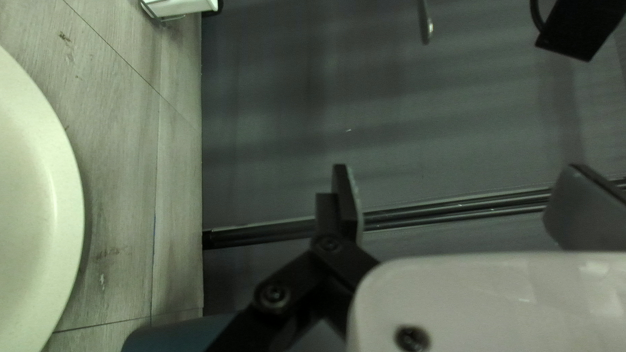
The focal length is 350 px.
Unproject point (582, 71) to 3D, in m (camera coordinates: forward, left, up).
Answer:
(0.687, -0.534, 0.201)

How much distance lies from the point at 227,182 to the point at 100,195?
0.353 meters

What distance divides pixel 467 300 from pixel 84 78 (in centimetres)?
41.5

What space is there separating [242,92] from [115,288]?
1.575 ft

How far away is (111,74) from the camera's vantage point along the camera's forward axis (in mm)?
413

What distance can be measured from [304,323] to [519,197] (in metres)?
0.662

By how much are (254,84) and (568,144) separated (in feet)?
2.051

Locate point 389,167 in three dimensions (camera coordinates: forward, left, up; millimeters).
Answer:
(691, -158, 12)

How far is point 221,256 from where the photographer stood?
69.3 centimetres

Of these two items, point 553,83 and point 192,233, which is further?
point 553,83

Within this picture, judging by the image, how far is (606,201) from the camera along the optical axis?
123 millimetres

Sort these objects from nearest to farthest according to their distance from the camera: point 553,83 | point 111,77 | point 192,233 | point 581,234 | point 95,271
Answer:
point 581,234 → point 95,271 → point 111,77 → point 192,233 → point 553,83

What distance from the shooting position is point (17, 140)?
0.896 feet

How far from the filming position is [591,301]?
2.85 inches

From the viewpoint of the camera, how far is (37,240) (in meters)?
0.279

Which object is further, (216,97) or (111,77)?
(216,97)

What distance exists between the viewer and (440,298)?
0.074 meters

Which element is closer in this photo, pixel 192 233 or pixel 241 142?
pixel 192 233

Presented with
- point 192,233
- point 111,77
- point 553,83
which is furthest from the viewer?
point 553,83

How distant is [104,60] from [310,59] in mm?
434

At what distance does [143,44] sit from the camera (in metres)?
0.495

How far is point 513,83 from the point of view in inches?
27.40

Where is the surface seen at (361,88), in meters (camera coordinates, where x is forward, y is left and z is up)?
(0.726, -0.109, 0.176)
